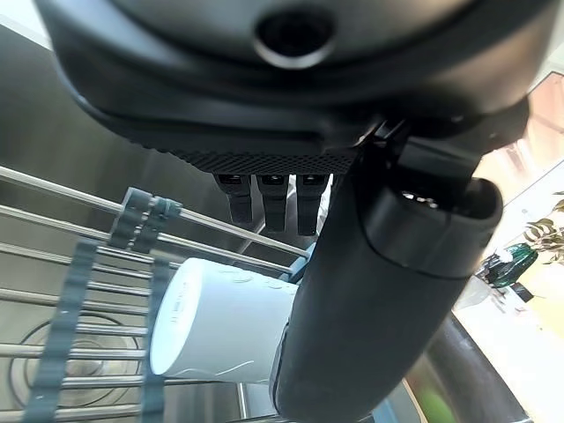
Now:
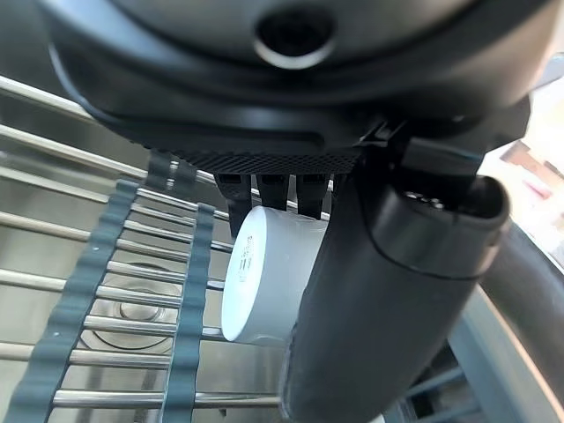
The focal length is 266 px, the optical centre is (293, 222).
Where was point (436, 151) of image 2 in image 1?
on the gripper
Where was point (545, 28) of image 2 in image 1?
on the gripper
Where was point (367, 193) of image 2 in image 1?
on the gripper
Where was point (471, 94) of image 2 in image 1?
on the gripper
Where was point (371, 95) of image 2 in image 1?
on the gripper
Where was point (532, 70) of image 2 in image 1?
on the gripper
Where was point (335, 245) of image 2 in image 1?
on the gripper
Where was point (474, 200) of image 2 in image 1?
on the gripper
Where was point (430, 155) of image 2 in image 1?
on the gripper
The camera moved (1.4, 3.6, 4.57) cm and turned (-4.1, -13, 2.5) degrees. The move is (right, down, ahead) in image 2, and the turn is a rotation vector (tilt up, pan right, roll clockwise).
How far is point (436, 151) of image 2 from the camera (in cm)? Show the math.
Same point in image 1: it moves with the camera, so can't triangulate
Depth: about 5.4 cm
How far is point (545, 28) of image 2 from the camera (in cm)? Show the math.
Same point in image 1: it moves with the camera, so can't triangulate
Depth: about 4.2 cm
